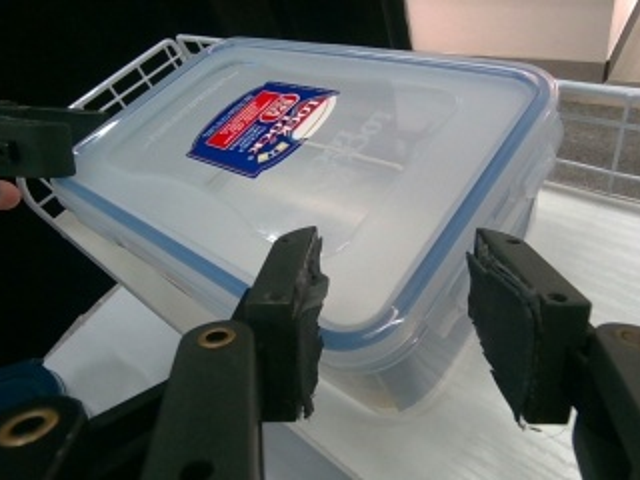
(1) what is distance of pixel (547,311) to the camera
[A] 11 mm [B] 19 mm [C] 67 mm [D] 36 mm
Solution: [C] 67 mm
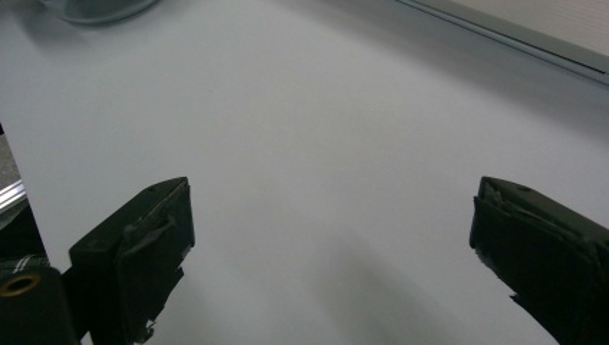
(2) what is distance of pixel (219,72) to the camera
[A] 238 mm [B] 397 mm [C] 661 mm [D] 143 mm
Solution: [A] 238 mm
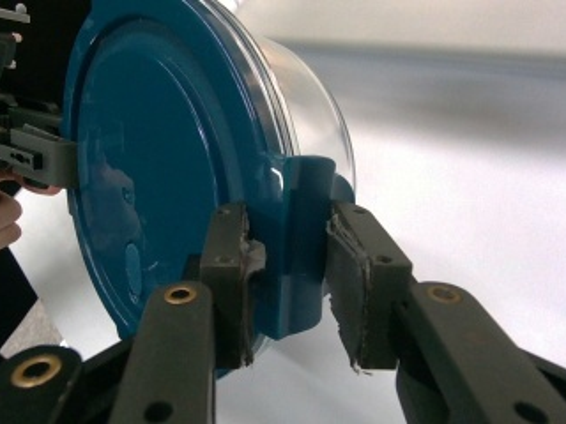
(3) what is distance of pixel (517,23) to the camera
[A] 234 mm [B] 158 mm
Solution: [A] 234 mm
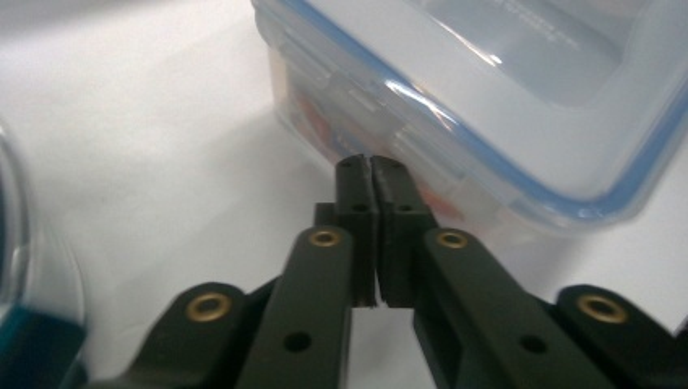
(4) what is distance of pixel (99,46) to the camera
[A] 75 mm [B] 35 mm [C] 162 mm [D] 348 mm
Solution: [C] 162 mm
